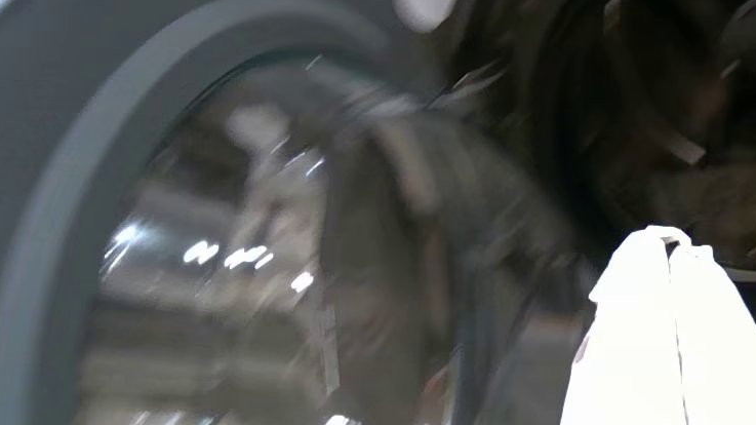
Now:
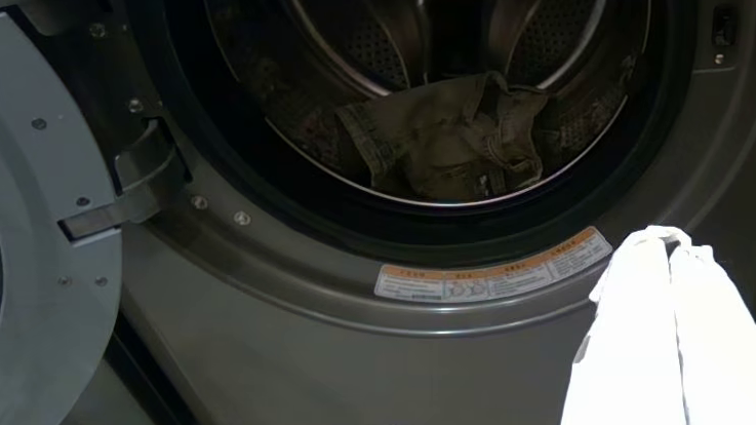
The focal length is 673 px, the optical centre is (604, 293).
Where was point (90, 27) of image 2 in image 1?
[501, 118]
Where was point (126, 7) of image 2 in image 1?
[527, 107]
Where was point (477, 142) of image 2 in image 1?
out of view
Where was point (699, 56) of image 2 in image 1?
out of view
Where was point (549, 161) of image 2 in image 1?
out of view
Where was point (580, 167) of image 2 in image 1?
out of view
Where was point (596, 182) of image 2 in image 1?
out of view
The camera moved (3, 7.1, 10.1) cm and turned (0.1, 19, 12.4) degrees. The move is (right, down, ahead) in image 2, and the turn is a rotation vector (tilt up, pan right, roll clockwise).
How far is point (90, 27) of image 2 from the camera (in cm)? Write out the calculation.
In image 1: (501, 118)
Lens distortion: small
With the camera's turn undone = (501, 118) rotated by (-0.1, -19, -12.4) degrees = (210, 153)
Parallax in y = 153 - 27 = 126 px
Pixels from centre = 153 - 293 = -140 px
Depth = (focal length * move down - pixels from centre * move ahead) / parallax = (673 * 7.1 - (-140) * 10.1) / 126 = (4778.3 - (-1414)) / 126 = 6192.3 / 126 = 49.1 cm
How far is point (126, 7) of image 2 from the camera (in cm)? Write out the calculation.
In image 1: (527, 107)
Lens distortion: small
With the camera's turn undone = (527, 107) rotated by (-0.1, -19, -12.4) degrees = (240, 137)
Parallax in y = 137 - 7 = 130 px
Pixels from centre = 137 - 293 = -156 px
Depth = (focal length * move down - pixels from centre * move ahead) / parallax = (673 * 7.1 - (-156) * 10.1) / 130 = (4778.3 - (-1575.6)) / 130 = 6353.9 / 130 = 48.9 cm
